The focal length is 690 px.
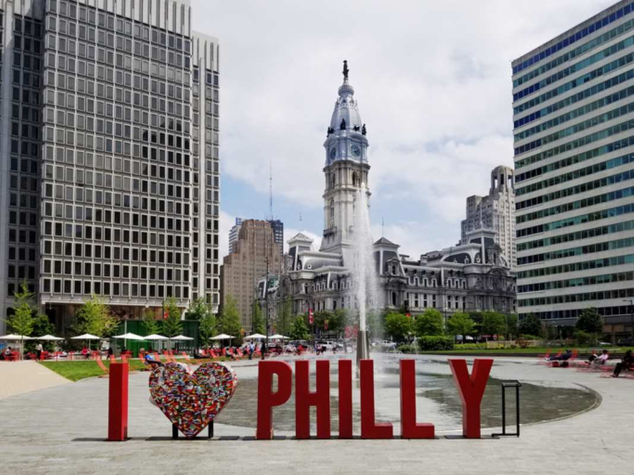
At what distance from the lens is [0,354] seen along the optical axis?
65125 millimetres

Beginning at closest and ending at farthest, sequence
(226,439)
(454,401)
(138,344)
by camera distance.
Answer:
(226,439)
(454,401)
(138,344)

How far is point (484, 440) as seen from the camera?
14.7 meters

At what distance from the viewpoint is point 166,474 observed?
1132 cm

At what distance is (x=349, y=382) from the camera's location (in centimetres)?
1546

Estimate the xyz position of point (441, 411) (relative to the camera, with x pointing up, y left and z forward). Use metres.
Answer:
(-5.34, -3.83, 21.05)

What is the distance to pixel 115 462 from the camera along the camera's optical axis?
40.7 ft

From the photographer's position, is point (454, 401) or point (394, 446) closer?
point (394, 446)

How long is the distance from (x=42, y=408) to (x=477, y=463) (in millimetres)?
15239

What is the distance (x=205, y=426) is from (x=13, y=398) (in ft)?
45.5

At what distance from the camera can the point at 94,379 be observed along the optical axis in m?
37.6

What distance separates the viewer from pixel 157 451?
13578 millimetres

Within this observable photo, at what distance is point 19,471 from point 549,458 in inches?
368

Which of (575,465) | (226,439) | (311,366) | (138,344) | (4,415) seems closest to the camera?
(575,465)

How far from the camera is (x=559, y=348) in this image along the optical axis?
73250 millimetres

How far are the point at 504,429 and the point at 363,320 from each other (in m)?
20.7

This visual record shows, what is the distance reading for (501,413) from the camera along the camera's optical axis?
783 inches

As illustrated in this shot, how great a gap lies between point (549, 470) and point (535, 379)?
78.8 feet

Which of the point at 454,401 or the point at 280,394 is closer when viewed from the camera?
the point at 280,394

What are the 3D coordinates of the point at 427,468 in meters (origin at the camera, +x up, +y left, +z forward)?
(-3.92, -1.87, 11.60)

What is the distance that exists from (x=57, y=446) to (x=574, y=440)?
10842 mm

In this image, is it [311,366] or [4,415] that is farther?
[311,366]

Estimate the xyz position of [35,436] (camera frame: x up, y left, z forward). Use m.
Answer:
(-4.55, 6.43, 15.68)
